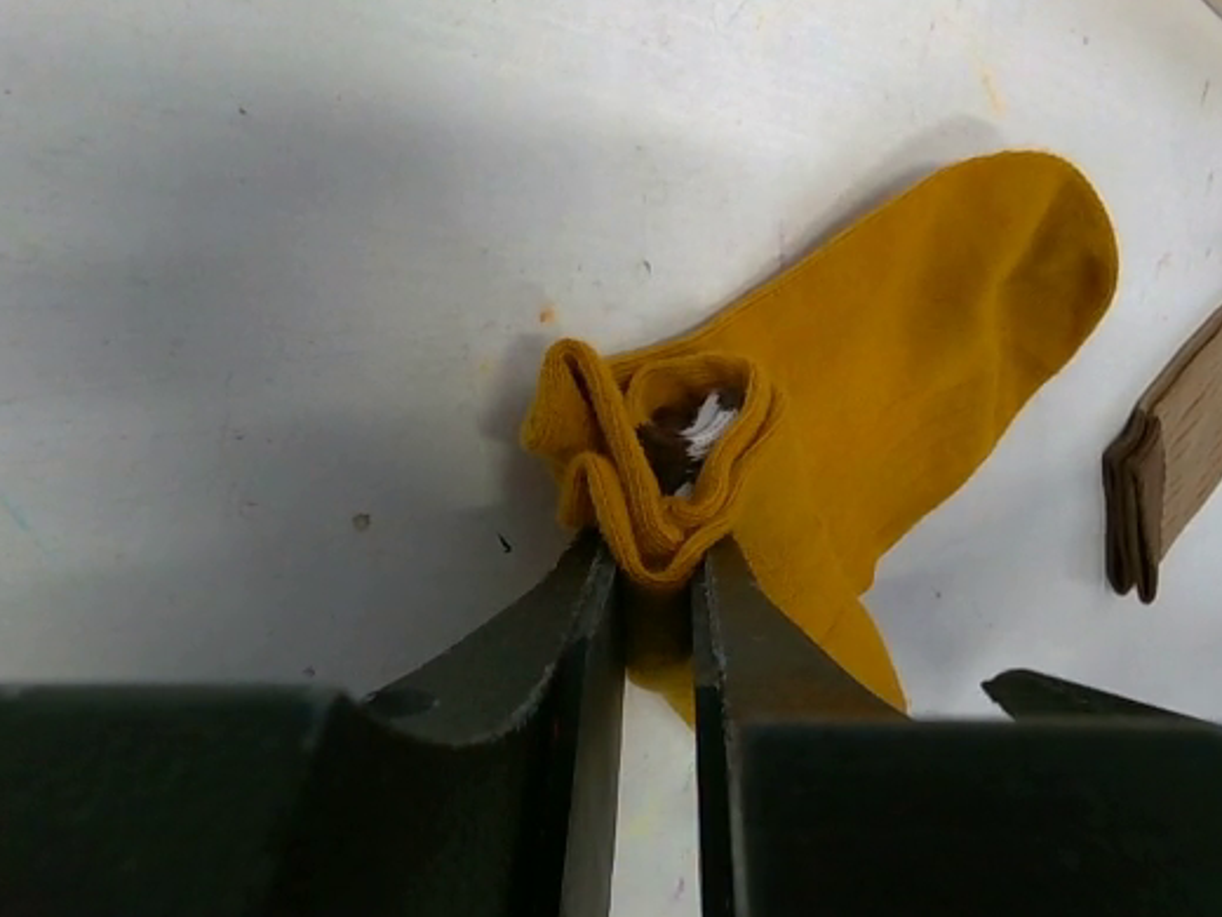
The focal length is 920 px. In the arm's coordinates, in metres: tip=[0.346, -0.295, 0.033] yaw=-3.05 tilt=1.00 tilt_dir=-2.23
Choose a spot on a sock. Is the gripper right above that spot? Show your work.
Sock: pixel (884, 360)
Where the gripper would land: (582, 507)
Offset right in the image ≈ 0.072 m
Offset up in the image ≈ 0.020 m
Image right, in the arm's axes = (cos(yaw), sin(yaw)) = (cos(-3.05), sin(-3.05)) = (-0.996, -0.091)
Image up, in the arm's axes = (-sin(yaw), cos(yaw)) = (0.091, -0.996)
Move = offset right * image right + offset up * image up = 0.072 * (-0.996, -0.091) + 0.020 * (0.091, -0.996) = (-0.070, -0.026) m
Target = tip + move = (0.346, -0.295) + (-0.070, -0.026) = (0.276, -0.321) m
Distance to move = sqrt((-0.070)^2 + (-0.026)^2) = 0.075 m
Lined up (within 0.02 m)? 0.075 >= 0.02, so no
